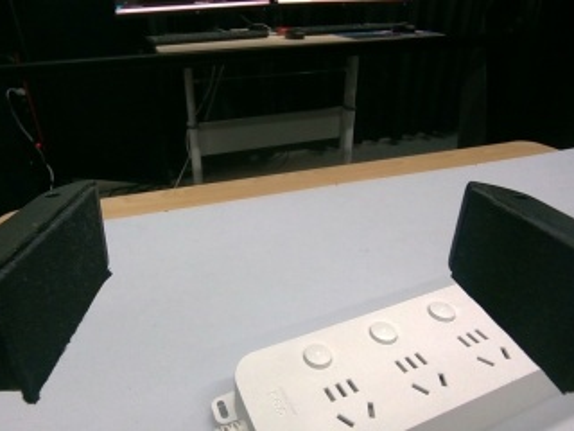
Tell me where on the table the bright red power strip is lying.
The power strip is white, not red, and it lies at the lower right of the view.
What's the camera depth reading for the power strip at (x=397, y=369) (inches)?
8.1
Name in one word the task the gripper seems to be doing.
Grasping
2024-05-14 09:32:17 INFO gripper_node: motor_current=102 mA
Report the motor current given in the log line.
The motor current is 102 mA.
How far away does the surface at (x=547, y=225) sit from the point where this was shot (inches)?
3.1
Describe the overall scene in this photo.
Two dark gripper fingers frame a pale tabletop with a wooden edge, and a white object with sockets and round buttons lies on it at the lower right. Behind it, in a dim room, there is another desk with lit screens.
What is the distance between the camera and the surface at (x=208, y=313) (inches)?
11.1
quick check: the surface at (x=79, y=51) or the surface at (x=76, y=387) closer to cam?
surface at (x=76, y=387)
